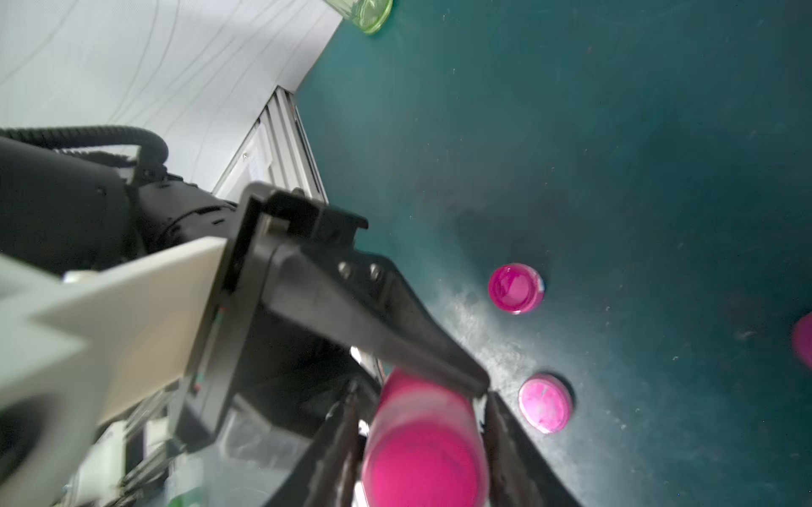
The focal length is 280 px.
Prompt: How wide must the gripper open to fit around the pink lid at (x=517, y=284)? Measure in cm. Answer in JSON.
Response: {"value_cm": 3.8}

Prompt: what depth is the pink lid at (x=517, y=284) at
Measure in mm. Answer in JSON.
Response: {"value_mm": 209}

